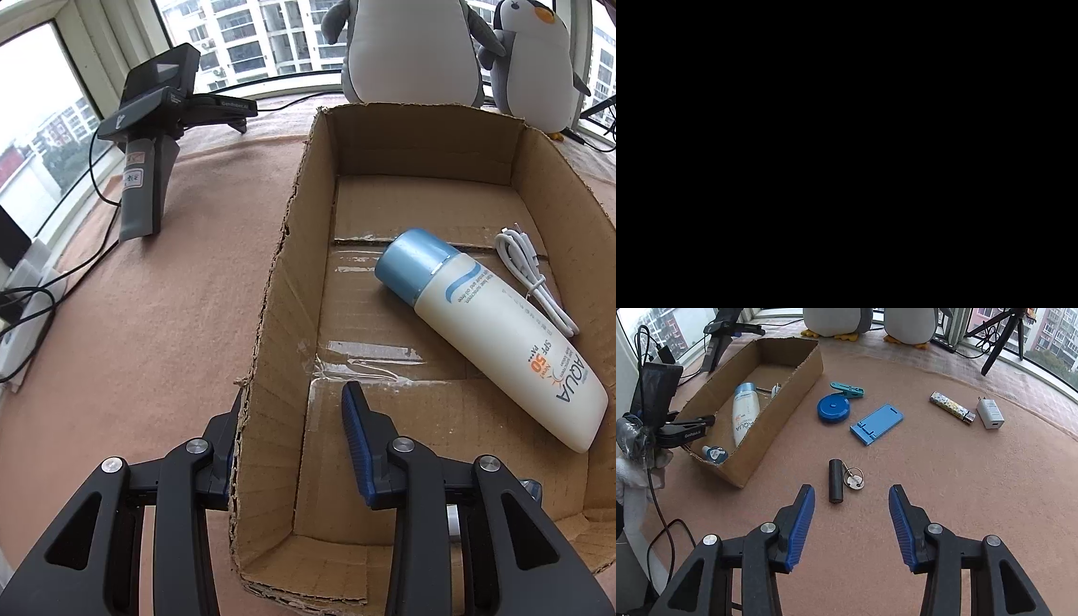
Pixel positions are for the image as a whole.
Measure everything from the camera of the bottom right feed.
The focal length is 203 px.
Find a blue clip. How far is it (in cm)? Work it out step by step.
Location: (848, 390)
Opposite edges: (831, 387), (863, 395)
Size in pixels = sqrt((863 - 831)**2 + (395 - 387)**2) = 33 px
Actual size ~ 5.3 cm
Distance = focal length * actual size / size in pixels = 203 * 5.3 / 33 = 32.6 cm
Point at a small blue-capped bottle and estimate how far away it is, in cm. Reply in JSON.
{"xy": [715, 453], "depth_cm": 24.4}
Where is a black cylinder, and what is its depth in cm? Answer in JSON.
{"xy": [836, 480], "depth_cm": 23.1}
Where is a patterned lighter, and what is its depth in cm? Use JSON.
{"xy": [952, 407], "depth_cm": 29.5}
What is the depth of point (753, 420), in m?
0.268
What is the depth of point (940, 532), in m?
0.072
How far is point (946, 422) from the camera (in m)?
0.291
